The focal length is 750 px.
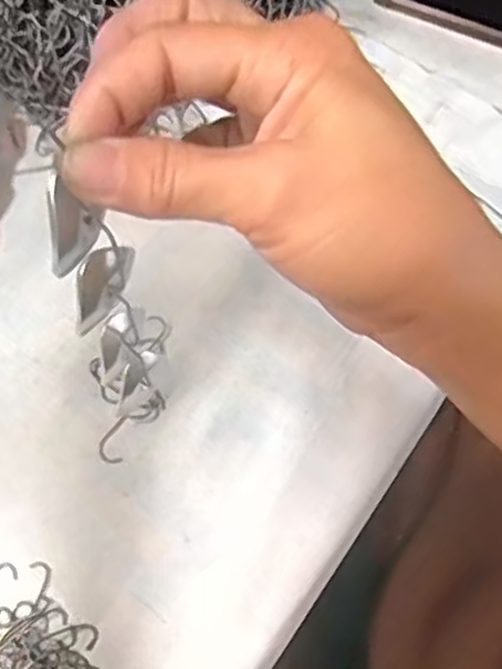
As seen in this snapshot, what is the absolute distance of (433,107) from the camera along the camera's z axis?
0.480 meters

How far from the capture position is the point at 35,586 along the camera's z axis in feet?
1.176

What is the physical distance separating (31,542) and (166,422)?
94mm

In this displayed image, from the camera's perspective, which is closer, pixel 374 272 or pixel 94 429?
pixel 374 272

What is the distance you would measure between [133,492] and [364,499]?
0.120 meters

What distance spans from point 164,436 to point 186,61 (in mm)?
233

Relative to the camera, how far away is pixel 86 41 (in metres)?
0.429

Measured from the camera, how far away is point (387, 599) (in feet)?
1.692

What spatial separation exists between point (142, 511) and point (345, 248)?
0.767ft

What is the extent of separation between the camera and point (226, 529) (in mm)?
376

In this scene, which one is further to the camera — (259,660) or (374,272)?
(259,660)

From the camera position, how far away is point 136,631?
1.162 feet

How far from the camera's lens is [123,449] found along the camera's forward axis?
0.388 metres

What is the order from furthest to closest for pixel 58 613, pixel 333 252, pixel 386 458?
pixel 386 458 → pixel 58 613 → pixel 333 252

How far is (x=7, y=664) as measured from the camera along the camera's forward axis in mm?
340

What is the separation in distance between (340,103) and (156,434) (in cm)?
24.0

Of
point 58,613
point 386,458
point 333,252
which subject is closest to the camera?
point 333,252

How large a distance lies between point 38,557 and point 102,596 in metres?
0.039

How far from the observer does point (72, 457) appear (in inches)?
15.13

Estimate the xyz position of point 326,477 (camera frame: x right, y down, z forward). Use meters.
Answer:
(0.038, 0.076, 0.387)

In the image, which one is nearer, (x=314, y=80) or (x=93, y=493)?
(x=314, y=80)

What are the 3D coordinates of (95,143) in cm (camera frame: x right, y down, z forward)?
(-4.1, -4.8, 19.5)

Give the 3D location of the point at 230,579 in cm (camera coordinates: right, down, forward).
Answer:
(-1.1, 12.5, 36.7)
